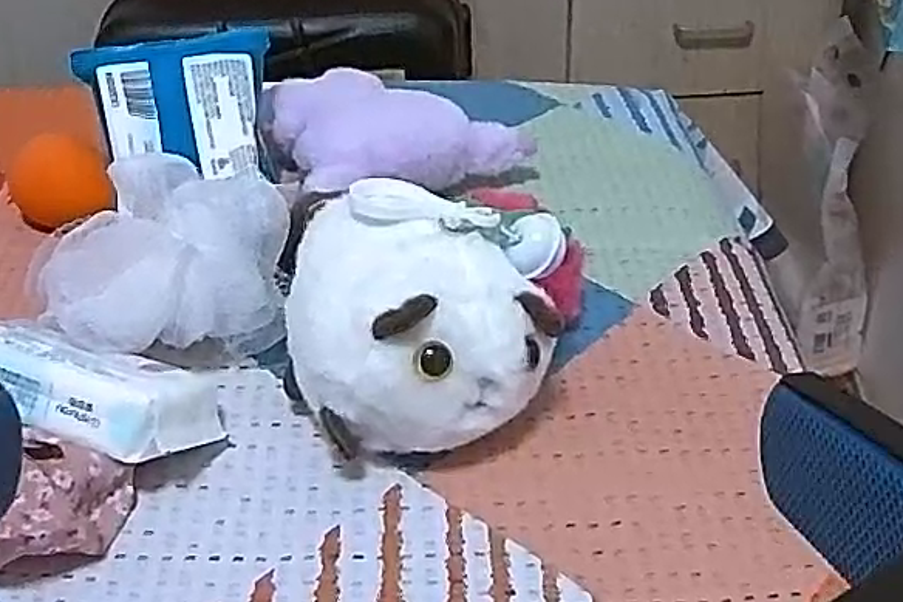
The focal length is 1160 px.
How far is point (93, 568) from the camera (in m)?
0.301
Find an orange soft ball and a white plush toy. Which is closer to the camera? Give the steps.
Orange soft ball: at (57, 175), depth ≈ 45.6 cm
White plush toy: at (418, 314), depth ≈ 31.8 cm
Comparison: 31.8 < 45.6
Answer: white plush toy
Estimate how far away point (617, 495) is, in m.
0.324
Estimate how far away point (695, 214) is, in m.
0.479
